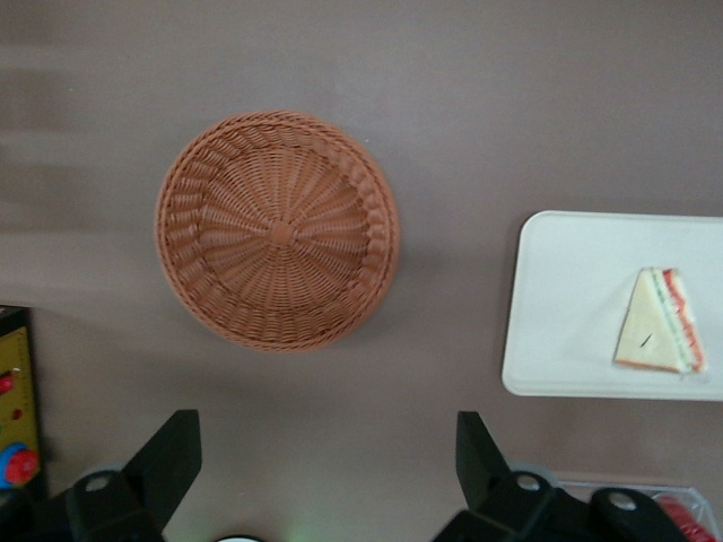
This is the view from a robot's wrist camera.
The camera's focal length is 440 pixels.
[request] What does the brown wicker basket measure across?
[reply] 0.290 m
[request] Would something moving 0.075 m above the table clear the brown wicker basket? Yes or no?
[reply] yes
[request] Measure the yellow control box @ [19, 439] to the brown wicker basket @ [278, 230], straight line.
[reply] 0.468 m
